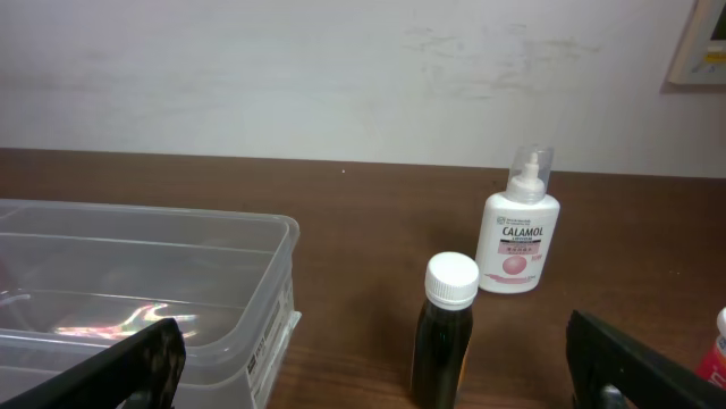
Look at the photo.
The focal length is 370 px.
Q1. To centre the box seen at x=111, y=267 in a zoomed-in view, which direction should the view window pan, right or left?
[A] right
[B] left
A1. [B]

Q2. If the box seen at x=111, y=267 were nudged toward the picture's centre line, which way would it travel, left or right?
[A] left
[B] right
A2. [B]

